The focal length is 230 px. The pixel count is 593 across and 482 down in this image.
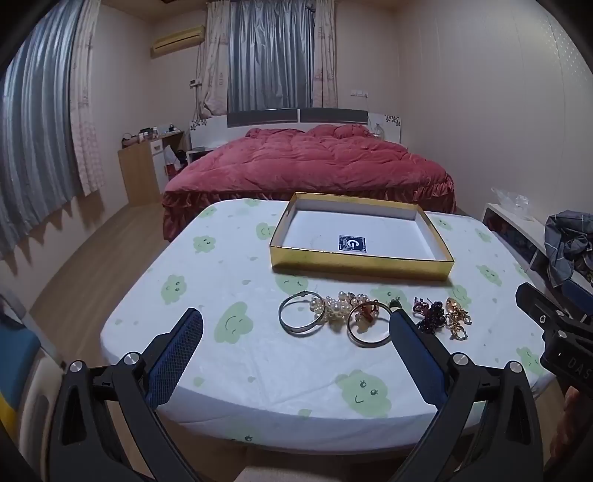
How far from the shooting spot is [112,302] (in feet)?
3.326

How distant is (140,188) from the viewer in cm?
214.6

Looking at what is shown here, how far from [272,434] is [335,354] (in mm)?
111

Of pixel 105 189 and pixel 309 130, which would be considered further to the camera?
pixel 309 130

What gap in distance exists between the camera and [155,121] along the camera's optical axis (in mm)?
2439

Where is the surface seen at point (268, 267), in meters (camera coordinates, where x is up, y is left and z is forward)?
(-0.029, 0.042, 0.358)

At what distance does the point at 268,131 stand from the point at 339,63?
138.1cm

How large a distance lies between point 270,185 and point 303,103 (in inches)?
84.01

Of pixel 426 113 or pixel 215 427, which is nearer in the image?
pixel 215 427

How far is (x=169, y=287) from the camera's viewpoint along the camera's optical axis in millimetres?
315

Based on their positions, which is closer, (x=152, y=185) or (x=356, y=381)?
(x=356, y=381)

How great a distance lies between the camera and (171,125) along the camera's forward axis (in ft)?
8.196

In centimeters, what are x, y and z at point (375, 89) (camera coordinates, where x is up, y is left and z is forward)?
(212.9, -107.0, 236.1)

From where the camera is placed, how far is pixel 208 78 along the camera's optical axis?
2212 millimetres

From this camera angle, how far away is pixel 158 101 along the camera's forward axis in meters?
2.277

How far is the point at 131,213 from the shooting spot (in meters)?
2.098

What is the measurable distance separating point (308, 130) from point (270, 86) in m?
0.781

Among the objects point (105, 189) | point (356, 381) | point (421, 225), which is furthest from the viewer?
point (105, 189)

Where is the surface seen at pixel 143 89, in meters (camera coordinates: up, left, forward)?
(2.148, 2.038, 1.971)

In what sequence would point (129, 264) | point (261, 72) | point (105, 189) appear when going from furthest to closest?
point (261, 72) > point (105, 189) > point (129, 264)

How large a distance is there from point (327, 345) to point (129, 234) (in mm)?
2120

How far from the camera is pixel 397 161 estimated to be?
1.206 m

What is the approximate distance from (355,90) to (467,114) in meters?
1.570
